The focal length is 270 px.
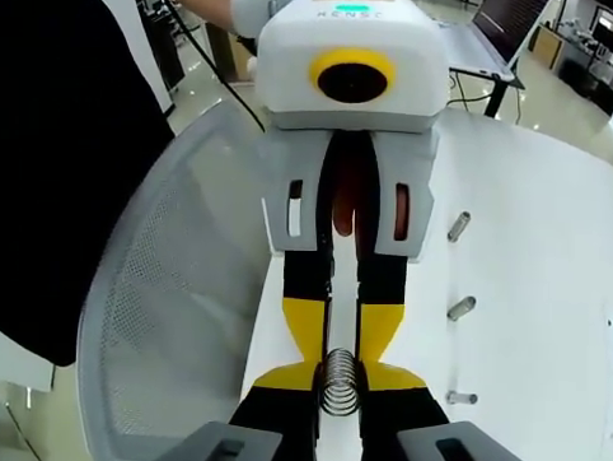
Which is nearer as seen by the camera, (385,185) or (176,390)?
(385,185)

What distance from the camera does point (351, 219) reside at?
15.4 cm

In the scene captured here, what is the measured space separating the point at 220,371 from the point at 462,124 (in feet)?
2.099

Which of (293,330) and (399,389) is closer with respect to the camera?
(399,389)

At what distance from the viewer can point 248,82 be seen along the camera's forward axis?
7.189ft

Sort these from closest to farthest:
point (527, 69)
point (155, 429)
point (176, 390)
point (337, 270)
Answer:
1. point (155, 429)
2. point (176, 390)
3. point (337, 270)
4. point (527, 69)

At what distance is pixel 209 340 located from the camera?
0.328 meters

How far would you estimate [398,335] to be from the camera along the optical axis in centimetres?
28.5

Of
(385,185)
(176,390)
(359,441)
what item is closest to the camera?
(385,185)

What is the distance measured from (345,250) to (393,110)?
0.270 metres

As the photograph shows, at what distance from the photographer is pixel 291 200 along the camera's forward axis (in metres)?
0.128

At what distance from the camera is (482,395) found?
22.6 cm

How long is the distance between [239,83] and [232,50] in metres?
0.363

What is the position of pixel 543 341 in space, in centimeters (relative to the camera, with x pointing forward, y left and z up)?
(23.8, -32.3, -15.1)

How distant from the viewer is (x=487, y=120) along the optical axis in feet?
1.602

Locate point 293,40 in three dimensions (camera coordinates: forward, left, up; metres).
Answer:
(0.066, 0.006, 0.057)

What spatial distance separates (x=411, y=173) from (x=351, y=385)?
0.327 ft

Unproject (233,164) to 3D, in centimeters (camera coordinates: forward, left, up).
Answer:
(35.5, 10.2, 9.1)

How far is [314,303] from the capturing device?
0.122 m

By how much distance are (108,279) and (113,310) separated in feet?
0.100

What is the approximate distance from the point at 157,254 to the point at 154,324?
0.081 meters

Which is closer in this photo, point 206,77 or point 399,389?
point 399,389

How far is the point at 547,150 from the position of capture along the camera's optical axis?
1.407ft
